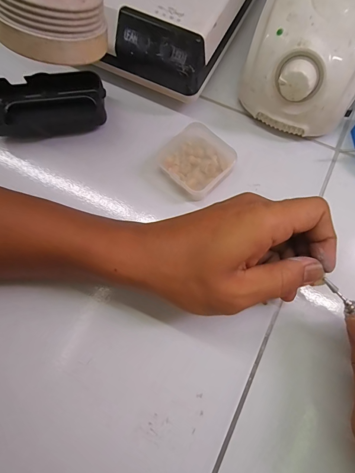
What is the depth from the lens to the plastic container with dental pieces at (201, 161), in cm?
26.9
